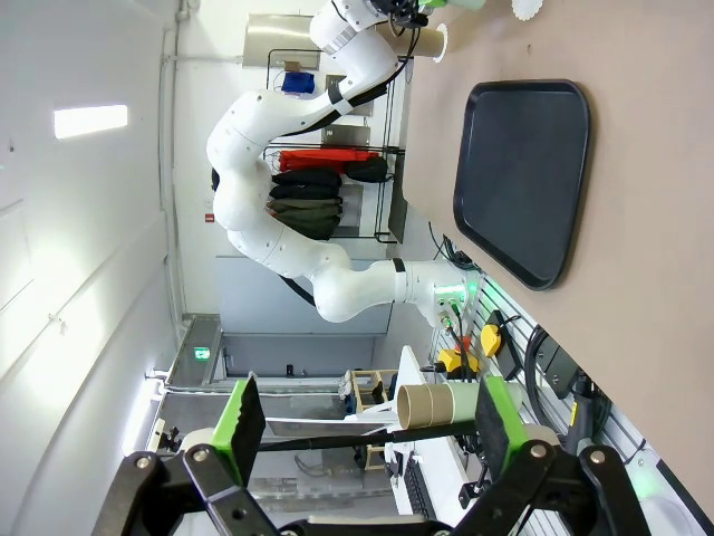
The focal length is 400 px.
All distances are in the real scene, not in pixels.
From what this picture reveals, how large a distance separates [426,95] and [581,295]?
2.270ft

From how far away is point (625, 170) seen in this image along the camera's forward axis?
32.7 centimetres

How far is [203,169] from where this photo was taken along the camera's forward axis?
4.105 meters

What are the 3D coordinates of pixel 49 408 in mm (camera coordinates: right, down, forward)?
(-1994, 847, 1954)

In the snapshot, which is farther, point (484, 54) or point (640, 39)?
point (484, 54)

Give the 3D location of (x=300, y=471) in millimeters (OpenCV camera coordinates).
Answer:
(-515, 1714, 3239)

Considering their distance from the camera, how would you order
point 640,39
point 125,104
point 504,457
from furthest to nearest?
point 125,104 > point 640,39 > point 504,457

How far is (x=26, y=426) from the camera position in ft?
5.460

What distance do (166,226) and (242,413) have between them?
4594mm

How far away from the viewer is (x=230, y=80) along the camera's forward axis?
3749 mm

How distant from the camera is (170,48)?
3.342 metres

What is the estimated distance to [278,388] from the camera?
410.8 centimetres

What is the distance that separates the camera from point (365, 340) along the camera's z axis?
18.178 feet

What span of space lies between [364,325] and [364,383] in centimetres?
180.1

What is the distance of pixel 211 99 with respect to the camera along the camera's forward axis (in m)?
3.797

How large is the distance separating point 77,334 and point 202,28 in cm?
321.9

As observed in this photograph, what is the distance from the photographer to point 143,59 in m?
2.942

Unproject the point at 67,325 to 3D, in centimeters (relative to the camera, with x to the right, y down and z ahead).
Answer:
(-200.3, 33.6, 224.9)

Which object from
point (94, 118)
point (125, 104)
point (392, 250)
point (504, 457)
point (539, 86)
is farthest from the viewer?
point (392, 250)

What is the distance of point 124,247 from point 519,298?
3493mm

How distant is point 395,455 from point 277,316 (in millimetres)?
3897

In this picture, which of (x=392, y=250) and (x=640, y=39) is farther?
(x=392, y=250)
